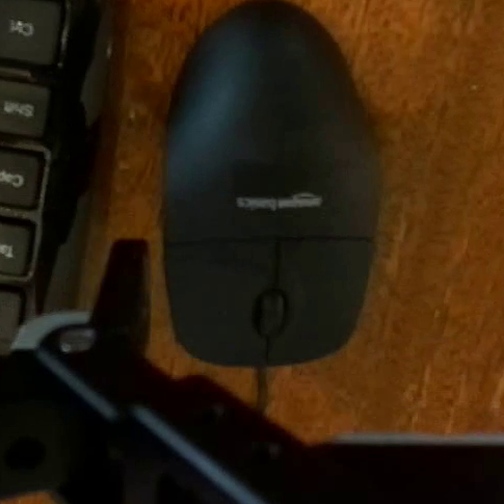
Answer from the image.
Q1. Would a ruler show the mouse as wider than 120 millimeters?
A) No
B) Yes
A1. A)

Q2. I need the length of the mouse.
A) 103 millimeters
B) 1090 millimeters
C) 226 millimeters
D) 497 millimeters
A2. A)

